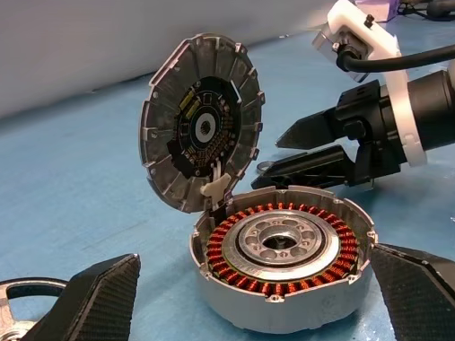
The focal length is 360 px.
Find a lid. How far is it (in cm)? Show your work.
Pixel: (201, 125)
Edge pixels: (192, 211), (210, 34)
Span in the image = sqrt((210 - 192)^2 + (211 - 34)^2) = 178 px
Real span: about 8.7 cm
Distance from the camera = focal length * real span / span in the image = 360 * 8.7 / 178 = 17.6 cm
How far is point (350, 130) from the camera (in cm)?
24.8
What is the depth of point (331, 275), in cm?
16.7
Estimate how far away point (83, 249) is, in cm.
25.9
